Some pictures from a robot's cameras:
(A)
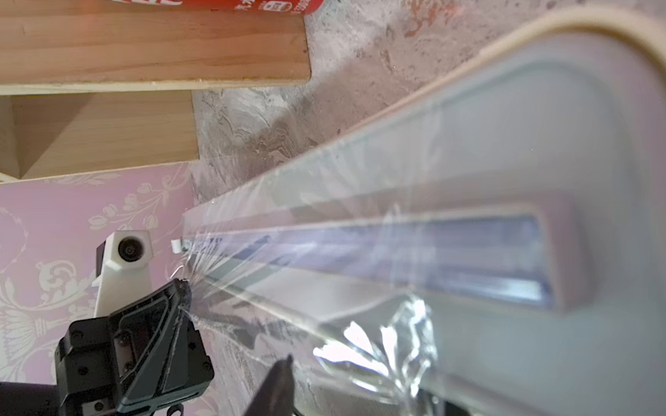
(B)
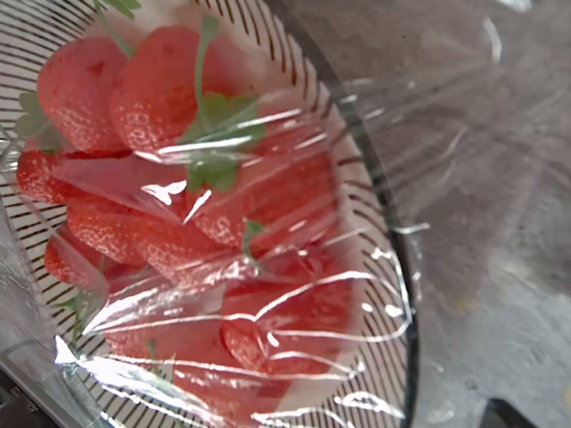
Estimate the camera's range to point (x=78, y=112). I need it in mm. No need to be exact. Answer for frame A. 502 mm
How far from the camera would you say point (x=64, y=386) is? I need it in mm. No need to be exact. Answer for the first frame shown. 303 mm
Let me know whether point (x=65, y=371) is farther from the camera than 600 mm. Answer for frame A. no
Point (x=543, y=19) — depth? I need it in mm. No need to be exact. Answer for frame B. 101 mm
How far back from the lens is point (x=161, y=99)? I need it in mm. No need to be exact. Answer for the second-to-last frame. 548 mm
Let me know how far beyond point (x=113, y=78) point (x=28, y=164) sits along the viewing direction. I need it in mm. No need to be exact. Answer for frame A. 296 mm
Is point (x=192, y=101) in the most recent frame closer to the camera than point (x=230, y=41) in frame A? yes
